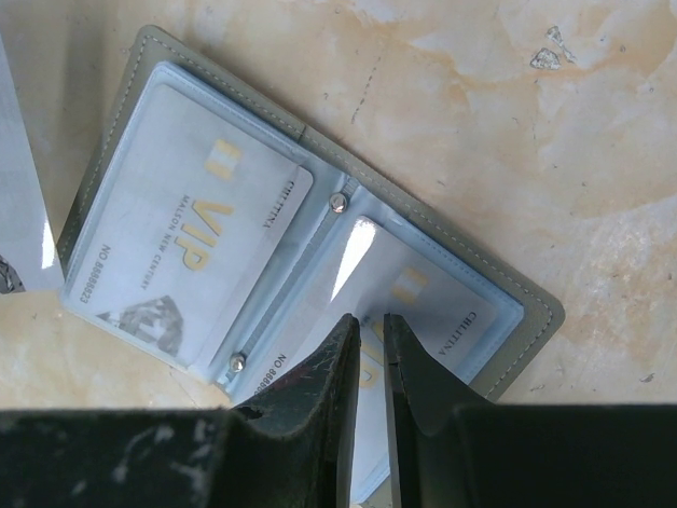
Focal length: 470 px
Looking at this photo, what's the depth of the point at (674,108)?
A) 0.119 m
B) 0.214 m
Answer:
A)
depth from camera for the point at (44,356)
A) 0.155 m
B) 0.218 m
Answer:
B)
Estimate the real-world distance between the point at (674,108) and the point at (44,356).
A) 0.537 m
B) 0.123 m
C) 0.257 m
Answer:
C)
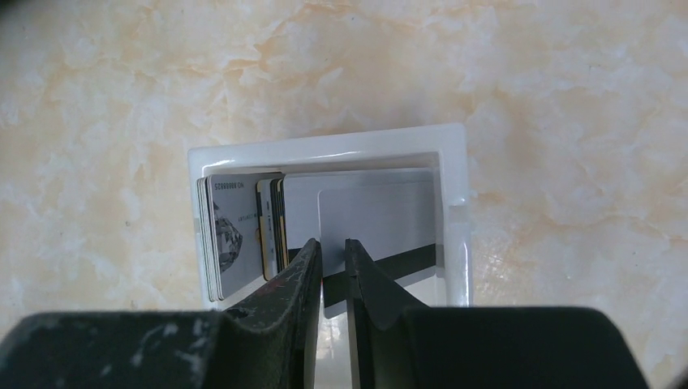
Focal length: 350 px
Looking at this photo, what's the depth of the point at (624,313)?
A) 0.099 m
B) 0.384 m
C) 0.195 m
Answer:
C)
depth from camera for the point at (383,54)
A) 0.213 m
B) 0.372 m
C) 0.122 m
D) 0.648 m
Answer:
A)
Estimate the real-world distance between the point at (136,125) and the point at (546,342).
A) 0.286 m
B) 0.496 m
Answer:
A)
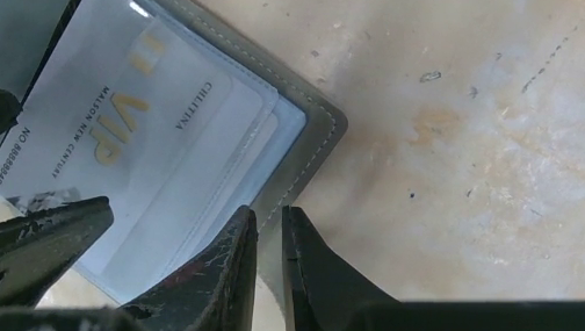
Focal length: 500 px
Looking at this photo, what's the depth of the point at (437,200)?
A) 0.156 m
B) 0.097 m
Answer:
A)
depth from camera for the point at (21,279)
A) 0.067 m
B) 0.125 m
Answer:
B)
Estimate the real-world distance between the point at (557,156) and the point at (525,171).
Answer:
0.010 m.
